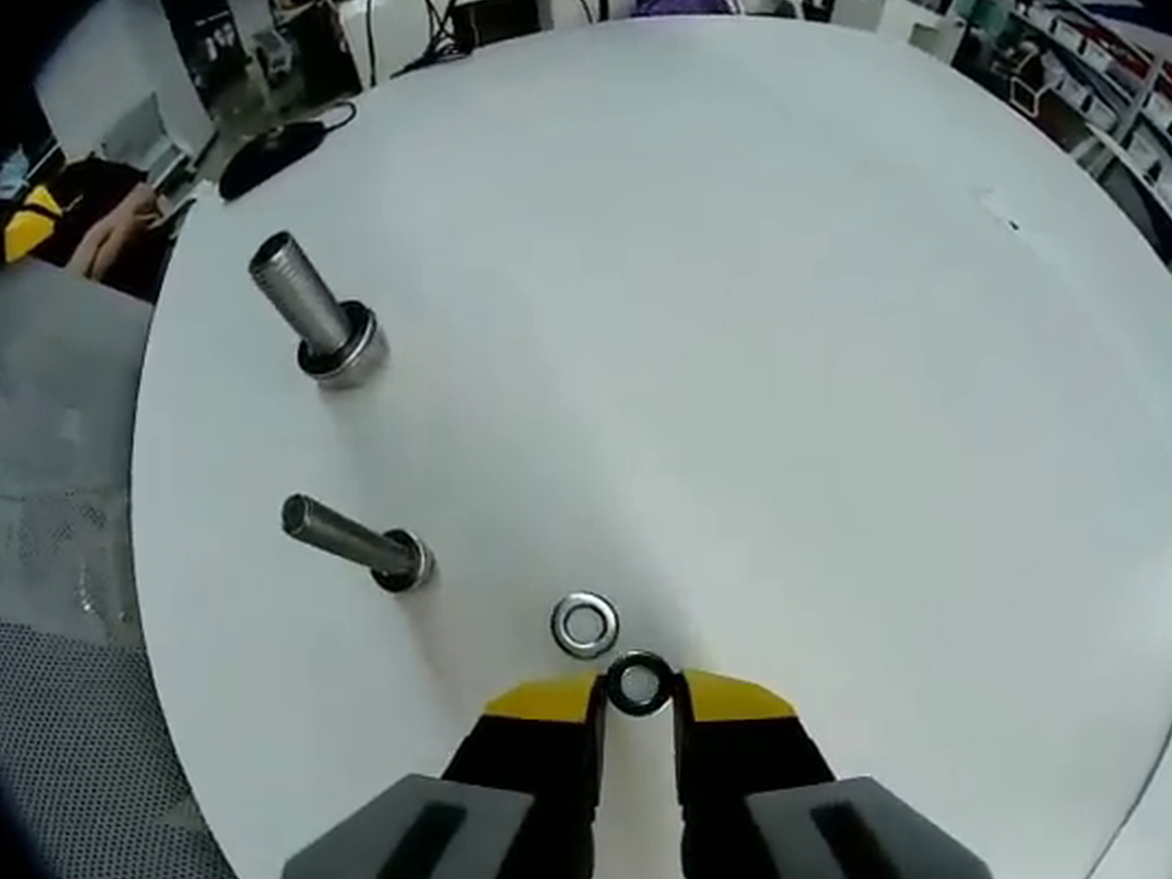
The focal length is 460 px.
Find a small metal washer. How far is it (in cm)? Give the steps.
Position in the image: (582, 600)
Edges: (552, 625), (617, 625)
Span in the image = 617 - 552 = 65 px
Real span ≈ 1.9 cm
Depth = focal length · real span / span in the image = 460 · 1.9 / 65 = 13.4 cm
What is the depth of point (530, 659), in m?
0.125
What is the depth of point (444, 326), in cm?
16.9
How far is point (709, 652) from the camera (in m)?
0.125
